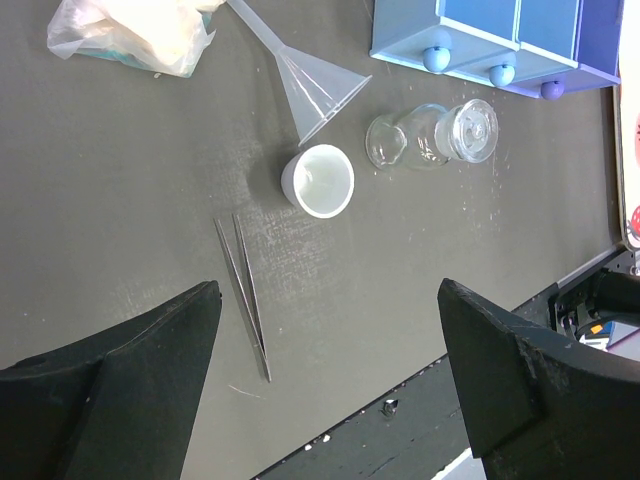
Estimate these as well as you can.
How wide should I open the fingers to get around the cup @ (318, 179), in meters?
about 0.047 meters
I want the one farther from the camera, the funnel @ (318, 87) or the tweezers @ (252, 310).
the tweezers
